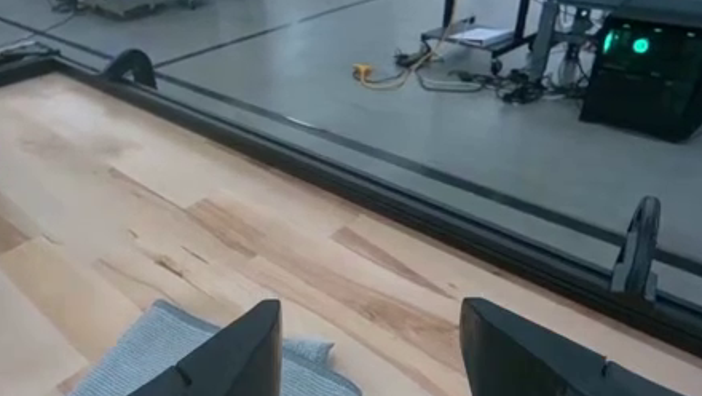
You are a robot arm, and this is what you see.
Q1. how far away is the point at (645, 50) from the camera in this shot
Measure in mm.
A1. 2306 millimeters

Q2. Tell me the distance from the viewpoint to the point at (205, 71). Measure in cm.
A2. 323.0 centimeters

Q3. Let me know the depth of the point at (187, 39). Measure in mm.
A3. 3820 millimeters

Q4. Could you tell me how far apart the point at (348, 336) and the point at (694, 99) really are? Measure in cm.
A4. 247.8 centimeters

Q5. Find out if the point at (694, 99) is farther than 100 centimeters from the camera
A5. Yes

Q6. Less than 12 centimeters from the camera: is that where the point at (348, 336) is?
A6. No

